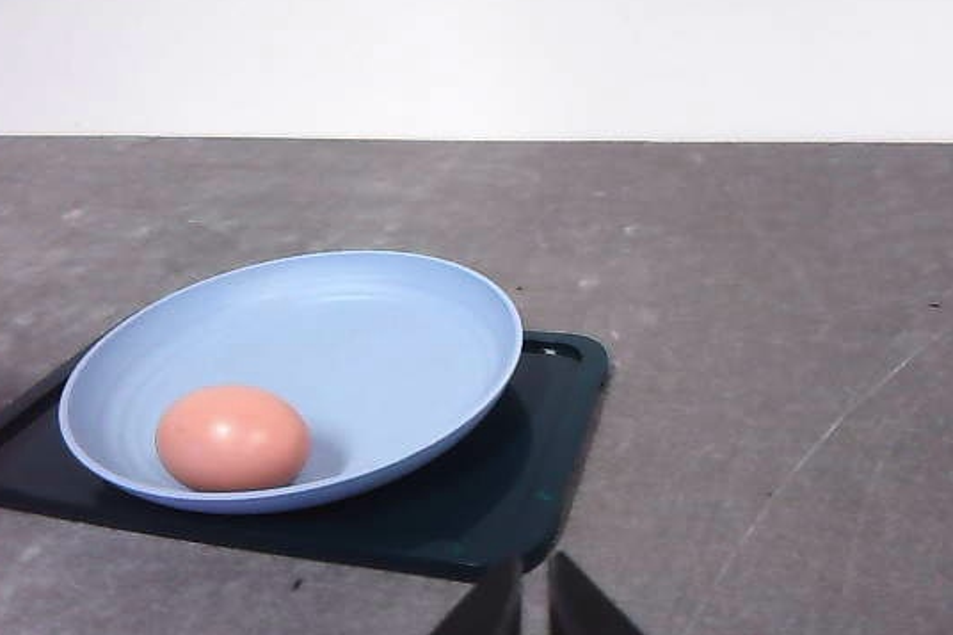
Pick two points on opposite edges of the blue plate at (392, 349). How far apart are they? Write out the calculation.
Actual size: about 18.9 cm
Edge pixels: (63, 434), (522, 332)
Apparent size = sqrt((522 - 63)^2 + (434 - 332)^2) = 470 px
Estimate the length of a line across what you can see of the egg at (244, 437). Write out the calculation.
Actual size: about 5.5 cm
Edge pixels: (157, 437), (308, 437)
Apparent size = 308 - 157 = 151 px
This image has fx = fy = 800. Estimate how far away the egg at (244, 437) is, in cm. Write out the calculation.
Depth = focal length * actual size / apparent size = 800 * 5.5 / 151 = 29.1 cm
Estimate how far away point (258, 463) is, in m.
0.296
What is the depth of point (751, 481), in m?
0.320
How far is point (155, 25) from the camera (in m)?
0.727
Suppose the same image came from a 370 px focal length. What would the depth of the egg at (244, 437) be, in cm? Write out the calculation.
Depth = focal length * actual size / apparent size = 370 * 5.5 / 151 = 13.5 cm
